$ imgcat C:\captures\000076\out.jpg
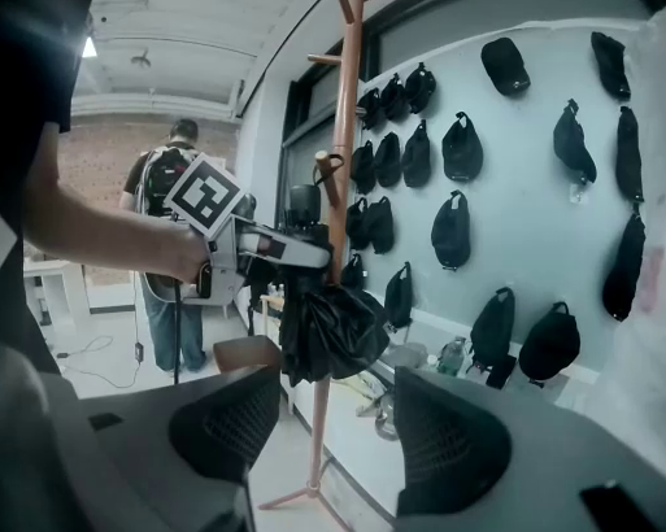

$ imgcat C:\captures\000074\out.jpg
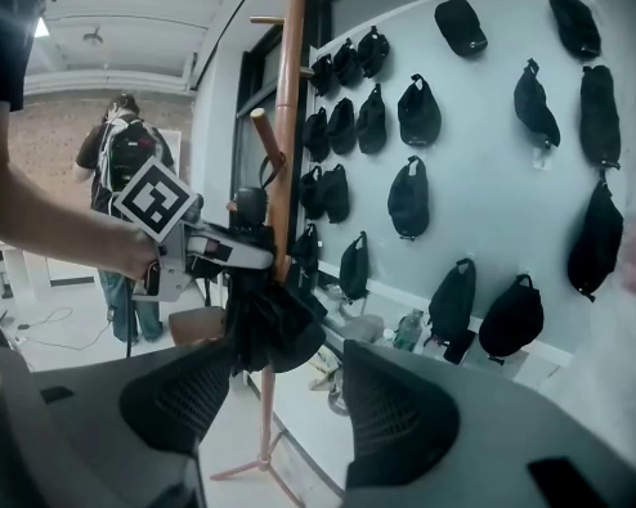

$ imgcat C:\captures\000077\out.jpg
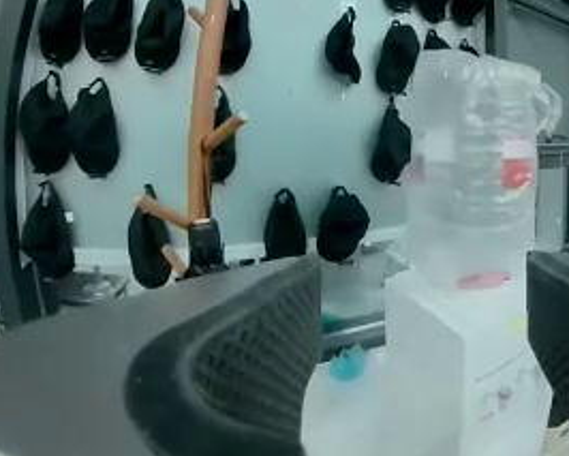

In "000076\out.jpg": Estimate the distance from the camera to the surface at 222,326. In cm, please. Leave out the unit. 193.7
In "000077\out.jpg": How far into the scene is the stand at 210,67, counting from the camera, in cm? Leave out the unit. 44.6
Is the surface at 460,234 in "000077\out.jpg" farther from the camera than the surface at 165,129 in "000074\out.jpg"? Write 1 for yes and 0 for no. 0
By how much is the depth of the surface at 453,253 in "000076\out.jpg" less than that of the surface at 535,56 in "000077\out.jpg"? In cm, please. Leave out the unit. 45.9
